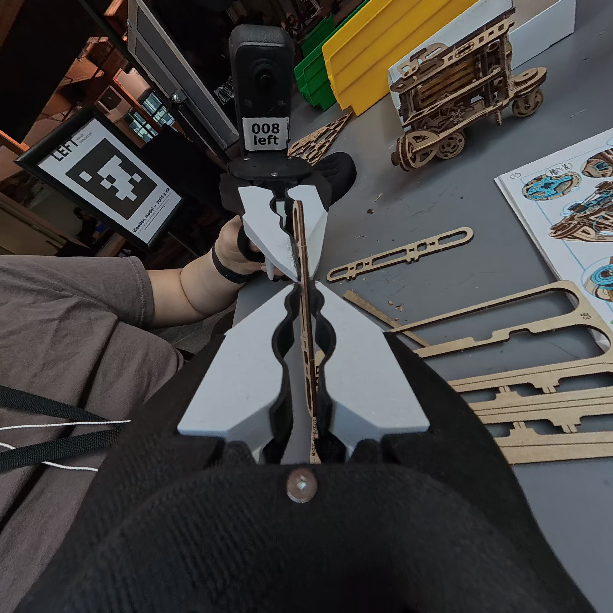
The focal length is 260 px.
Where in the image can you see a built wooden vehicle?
(464, 99)

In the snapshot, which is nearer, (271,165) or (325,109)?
(271,165)

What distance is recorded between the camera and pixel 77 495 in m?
0.212

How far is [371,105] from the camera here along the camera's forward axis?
470 mm

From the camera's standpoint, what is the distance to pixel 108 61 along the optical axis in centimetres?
479.4

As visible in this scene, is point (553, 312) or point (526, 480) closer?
point (526, 480)

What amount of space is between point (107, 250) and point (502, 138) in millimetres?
2793

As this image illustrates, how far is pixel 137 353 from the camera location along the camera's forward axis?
0.319 meters

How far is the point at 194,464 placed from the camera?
0.188ft

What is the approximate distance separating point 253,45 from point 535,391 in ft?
0.869

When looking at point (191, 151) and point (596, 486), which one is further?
point (191, 151)

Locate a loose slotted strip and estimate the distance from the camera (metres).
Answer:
[398, 259], 0.224 metres

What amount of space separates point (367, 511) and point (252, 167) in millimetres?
246

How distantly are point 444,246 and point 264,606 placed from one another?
0.723 ft

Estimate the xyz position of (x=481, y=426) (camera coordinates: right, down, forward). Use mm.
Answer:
(44, 30, 64)

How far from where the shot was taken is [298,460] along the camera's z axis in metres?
0.179

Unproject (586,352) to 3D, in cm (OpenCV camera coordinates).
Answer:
(13.5, 2.2, 12.3)

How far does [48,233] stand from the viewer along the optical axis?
453.2cm

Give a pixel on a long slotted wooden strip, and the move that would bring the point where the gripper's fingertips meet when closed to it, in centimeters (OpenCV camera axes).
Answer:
(306, 335), offset (0.1, 3.0, -0.1)

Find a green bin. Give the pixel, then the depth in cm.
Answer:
(312, 82), 63.3 cm

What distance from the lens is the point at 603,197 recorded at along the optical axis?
6.05 inches
